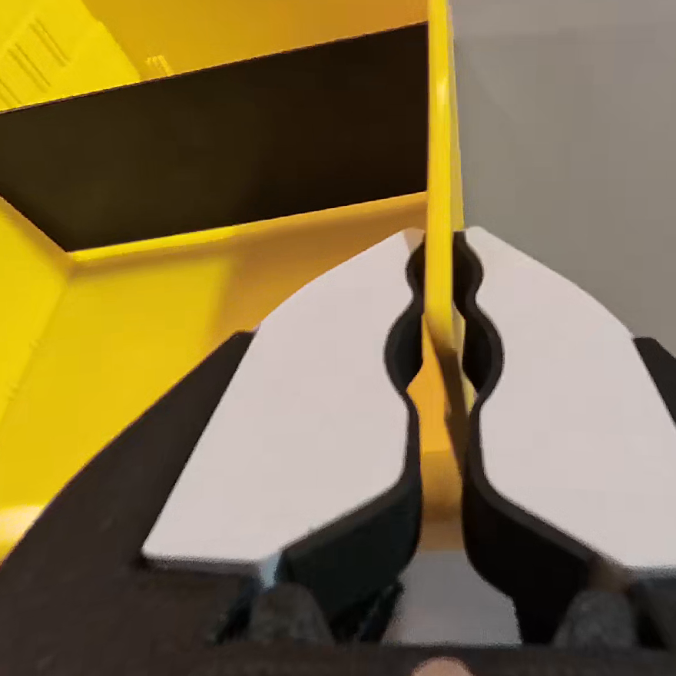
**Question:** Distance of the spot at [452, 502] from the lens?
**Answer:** Approx. 143 mm.

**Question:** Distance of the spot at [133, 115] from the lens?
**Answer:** Approx. 235 mm.

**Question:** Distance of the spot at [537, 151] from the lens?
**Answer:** Approx. 253 mm.

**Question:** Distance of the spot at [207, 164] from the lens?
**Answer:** Approx. 250 mm.

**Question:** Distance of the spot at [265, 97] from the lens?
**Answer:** Approx. 220 mm.

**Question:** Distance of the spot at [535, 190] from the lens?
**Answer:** Approx. 242 mm.

